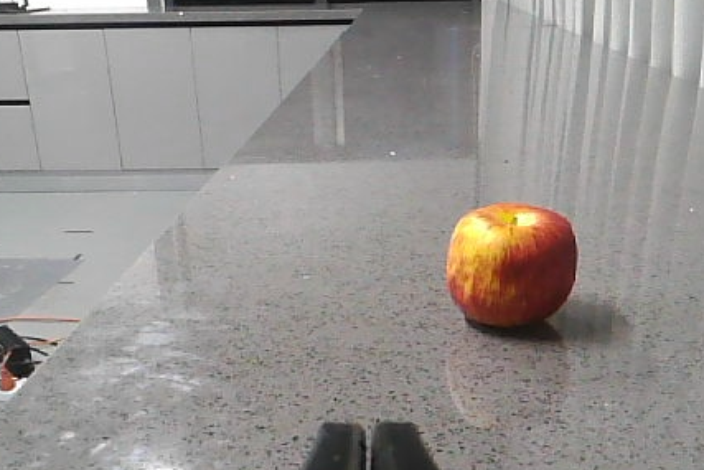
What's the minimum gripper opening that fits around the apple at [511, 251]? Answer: 0.07 m.
